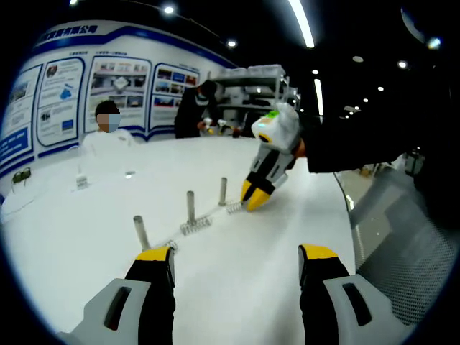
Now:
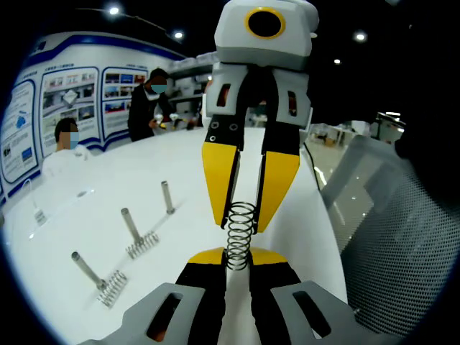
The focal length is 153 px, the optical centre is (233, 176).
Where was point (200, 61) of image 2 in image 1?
[252, 72]
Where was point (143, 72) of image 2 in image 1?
[195, 74]
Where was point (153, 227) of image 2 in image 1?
[205, 213]
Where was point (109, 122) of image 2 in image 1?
[156, 115]
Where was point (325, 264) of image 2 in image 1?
hidden
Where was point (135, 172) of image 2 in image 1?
[186, 166]
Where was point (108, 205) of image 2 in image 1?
[160, 188]
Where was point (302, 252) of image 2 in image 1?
hidden
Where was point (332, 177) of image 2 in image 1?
[359, 203]
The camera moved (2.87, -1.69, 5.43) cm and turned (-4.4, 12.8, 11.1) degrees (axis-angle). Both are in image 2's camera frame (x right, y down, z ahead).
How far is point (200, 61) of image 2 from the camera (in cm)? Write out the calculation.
Same point in image 1: (252, 72)
Lens distortion: too large to triangulate
Depth by eye ≈ 198.5 cm
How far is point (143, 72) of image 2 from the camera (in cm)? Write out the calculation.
Same point in image 1: (195, 74)
Lens distortion: too large to triangulate
Depth by eye ≈ 180.9 cm
